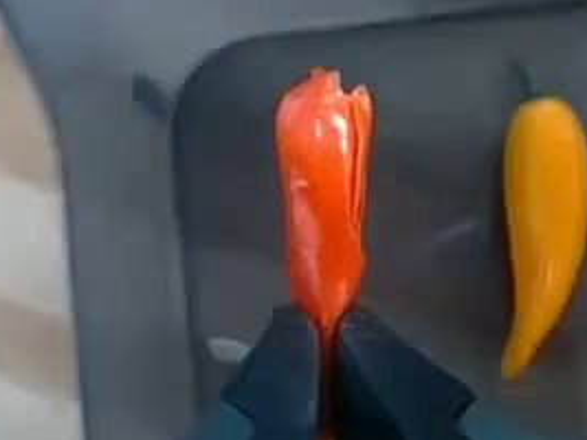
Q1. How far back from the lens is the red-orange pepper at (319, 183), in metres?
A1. roughly 0.108 metres

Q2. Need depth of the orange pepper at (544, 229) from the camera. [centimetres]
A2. roughly 14.8 centimetres

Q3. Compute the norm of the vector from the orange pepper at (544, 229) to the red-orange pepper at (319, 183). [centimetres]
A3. roughly 6.3 centimetres

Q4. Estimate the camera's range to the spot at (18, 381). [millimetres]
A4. roughly 160 millimetres

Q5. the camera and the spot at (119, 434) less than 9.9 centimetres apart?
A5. nope

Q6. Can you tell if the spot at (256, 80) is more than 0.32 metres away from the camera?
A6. nope

